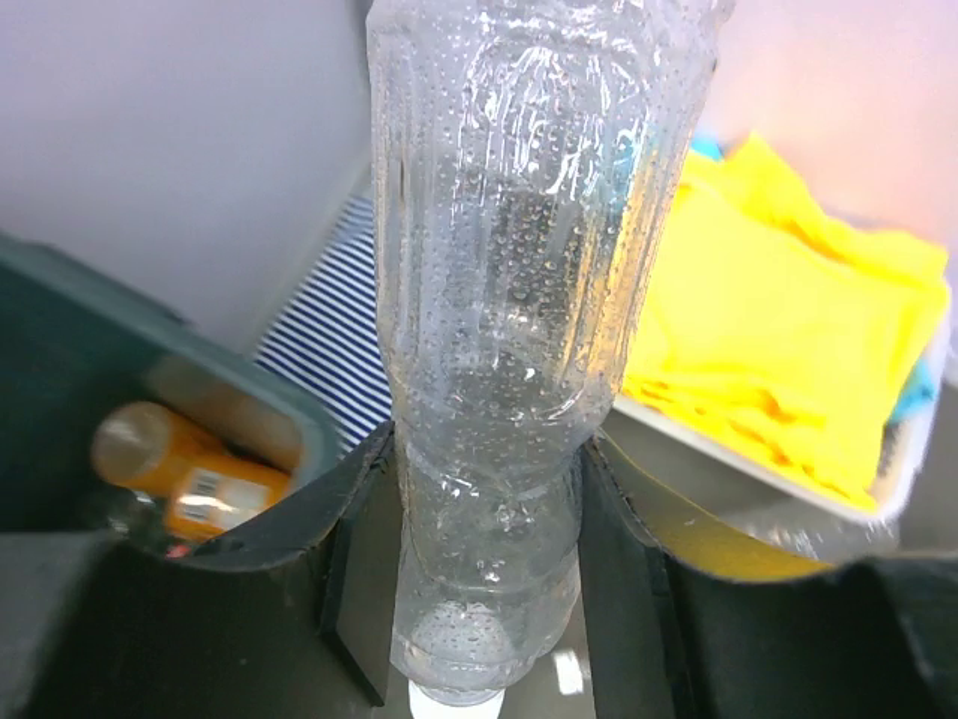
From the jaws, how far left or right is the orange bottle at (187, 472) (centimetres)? 21.7 centimetres left.
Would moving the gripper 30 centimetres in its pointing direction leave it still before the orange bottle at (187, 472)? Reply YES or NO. NO.
